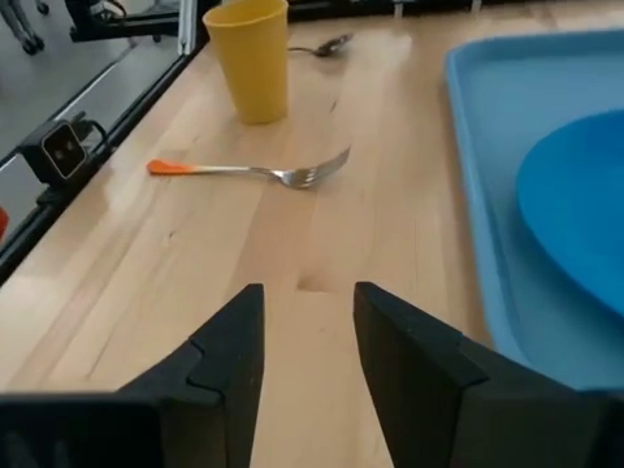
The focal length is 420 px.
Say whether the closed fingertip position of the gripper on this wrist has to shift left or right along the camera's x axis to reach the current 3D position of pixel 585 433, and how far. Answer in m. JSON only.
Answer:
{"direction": "right", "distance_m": 0.025}

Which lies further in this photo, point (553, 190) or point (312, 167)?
point (312, 167)

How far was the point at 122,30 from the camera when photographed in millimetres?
716

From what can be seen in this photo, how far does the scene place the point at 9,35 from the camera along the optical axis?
12.001ft

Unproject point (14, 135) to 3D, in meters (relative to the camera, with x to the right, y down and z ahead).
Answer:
(-1.660, -0.549, 2.203)

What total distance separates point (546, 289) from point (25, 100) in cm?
317.1

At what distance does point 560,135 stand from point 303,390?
0.272 meters

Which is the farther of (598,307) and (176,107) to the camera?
(176,107)

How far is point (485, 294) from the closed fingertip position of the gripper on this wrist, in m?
0.161

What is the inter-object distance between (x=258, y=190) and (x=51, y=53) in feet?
12.312

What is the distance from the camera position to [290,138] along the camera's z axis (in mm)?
416

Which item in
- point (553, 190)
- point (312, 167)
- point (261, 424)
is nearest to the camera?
point (261, 424)

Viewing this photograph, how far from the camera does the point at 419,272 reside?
0.277 m

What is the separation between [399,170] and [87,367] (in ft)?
0.894

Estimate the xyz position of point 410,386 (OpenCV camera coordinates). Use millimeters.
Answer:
(17, 27, 77)

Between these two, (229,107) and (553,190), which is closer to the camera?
(553,190)

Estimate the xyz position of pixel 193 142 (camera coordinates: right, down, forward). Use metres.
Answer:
(-0.124, -0.095, 0.430)

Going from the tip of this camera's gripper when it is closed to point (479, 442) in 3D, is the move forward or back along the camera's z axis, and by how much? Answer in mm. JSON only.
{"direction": "back", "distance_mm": 52}

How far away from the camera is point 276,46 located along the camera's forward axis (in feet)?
1.302

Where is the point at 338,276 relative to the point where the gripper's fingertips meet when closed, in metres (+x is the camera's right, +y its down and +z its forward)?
(0.016, 0.009, 0.170)

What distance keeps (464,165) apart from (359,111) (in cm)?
15.4

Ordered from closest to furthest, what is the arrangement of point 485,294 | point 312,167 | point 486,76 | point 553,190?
point 485,294
point 553,190
point 312,167
point 486,76

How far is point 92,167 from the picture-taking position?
1.352 ft

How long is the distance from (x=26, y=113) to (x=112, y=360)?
9.245 ft

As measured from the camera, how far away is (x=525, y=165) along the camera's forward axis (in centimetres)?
31.0

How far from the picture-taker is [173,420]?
33mm

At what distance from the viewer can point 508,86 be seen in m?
0.445
